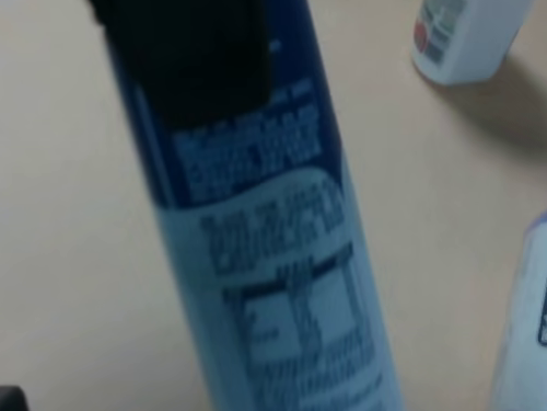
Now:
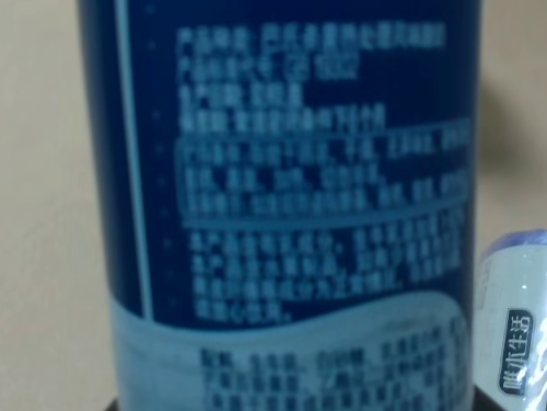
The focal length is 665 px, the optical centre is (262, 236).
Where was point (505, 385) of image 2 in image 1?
[543, 338]
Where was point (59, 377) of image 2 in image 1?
[149, 326]
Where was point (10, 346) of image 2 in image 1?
[108, 298]
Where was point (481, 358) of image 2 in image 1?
[522, 317]
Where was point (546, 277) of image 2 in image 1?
out of view
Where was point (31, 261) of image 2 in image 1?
[124, 227]
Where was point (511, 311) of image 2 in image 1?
out of view
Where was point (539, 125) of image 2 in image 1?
out of view
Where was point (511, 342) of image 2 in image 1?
out of view
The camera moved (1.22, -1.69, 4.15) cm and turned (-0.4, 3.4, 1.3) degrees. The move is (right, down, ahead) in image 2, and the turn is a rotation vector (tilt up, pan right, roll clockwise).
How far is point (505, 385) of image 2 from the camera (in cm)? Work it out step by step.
Match in image 1: (543, 338)
Lens distortion: small
With the camera's turn undone = (543, 338) rotated by (0.4, -3.4, -1.3) degrees = (499, 325)
Shift in y = 325 - 385 = -60 px
Pixels from centre = 325 - 236 = 89 px
Depth = (focal length * move down - pixels from centre * move ahead) / shift = (665 * (-1.69) - 89 * 4.15) / (-60) = (-1123.85 - 369.35) / (-60) = -1493.2 / (-60) = 24.9 cm
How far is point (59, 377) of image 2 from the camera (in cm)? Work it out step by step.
Match in image 1: (149, 326)
Lens distortion: small
With the camera's turn undone = (149, 326) rotated by (0.4, -3.4, -1.3) degrees = (110, 325)
Shift in y = 325 - 377 = -52 px
Pixels from centre = 325 - 236 = 89 px
Depth = (focal length * move down - pixels from centre * move ahead) / shift = (665 * (-1.69) - 89 * 4.15) / (-52) = (-1123.85 - 369.35) / (-52) = -1493.2 / (-52) = 28.7 cm
